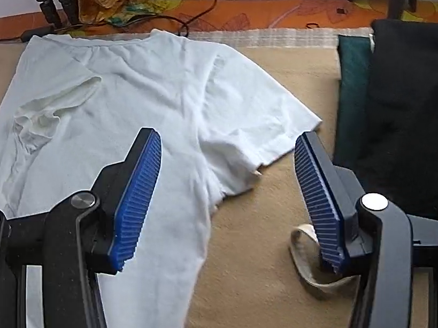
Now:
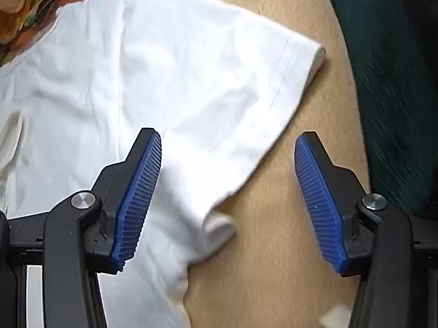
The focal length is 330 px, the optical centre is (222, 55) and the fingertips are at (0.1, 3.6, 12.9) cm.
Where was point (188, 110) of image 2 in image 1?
[249, 125]
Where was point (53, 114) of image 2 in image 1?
[134, 93]
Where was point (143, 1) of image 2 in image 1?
[232, 61]
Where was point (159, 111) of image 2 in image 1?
[227, 121]
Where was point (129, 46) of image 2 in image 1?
[217, 81]
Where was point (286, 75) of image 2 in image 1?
[300, 127]
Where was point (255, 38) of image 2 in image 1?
[291, 106]
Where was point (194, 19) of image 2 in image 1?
[260, 85]
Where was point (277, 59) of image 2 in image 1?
[298, 119]
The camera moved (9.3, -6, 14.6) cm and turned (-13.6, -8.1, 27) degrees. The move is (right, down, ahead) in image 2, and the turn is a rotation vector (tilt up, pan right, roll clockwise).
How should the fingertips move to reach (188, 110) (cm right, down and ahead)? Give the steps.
Same point in image 1: (249, 125)
Lens distortion: small
Without the rotation = (249, 125) rotated by (13.6, 8.1, -27) degrees = (306, 18)
Parallax in x = 306 - 188 = 118 px
Pixels from centre = 306 - 222 = 84 px
Depth = (focal length * move right - pixels from centre * move ahead) / parallax = (330 * 9.3 - 84 * 14.6) / 118 = (3069 - 1226.4) / 118 = 1842.6 / 118 = 15.6 cm
Right of the camera = (x - centre x) * depth / focal length = (188 - 222) * 15.6 / 330 = -1.6 cm
Down from the camera = (y - centre y) * depth / focal length = (110 - 55) * 15.6 / 330 = 2.6 cm
Offset = (right, down, depth) - fingertips = (-1.6, 2.6, 15.6) - (0.1, 3.6, 12.9) = (-1.7, -1.0, 2.7) cm
Between the fingers? no
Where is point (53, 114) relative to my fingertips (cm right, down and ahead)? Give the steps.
Same point in image 1: (134, 93)
Lens distortion: too large to triangulate
Estimated depth: about 22.4 cm
Right of the camera: about -12.8 cm
Down from the camera: about 4.4 cm
Offset = (right, down, depth) - fingertips = (-12.8, 4.4, 22.4) - (0.1, 3.6, 12.9) = (-12.9, 0.8, 9.5) cm
Between the fingers? no
